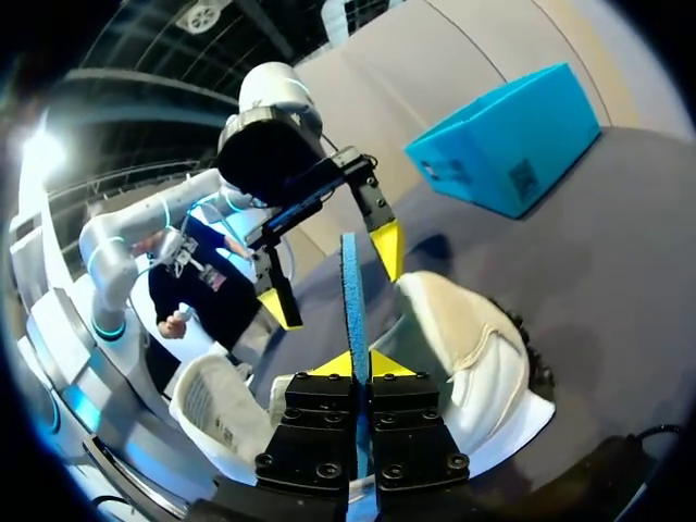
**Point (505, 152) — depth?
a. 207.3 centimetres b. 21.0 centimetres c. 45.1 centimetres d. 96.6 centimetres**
b.

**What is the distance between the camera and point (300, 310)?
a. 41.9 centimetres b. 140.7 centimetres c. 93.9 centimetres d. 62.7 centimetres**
d.

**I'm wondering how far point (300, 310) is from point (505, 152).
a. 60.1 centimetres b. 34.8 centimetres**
a.

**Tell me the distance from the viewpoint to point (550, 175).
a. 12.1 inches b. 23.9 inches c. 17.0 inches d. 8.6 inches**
d.

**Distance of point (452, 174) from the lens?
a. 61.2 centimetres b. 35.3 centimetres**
b.

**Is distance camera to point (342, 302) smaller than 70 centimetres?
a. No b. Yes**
b.

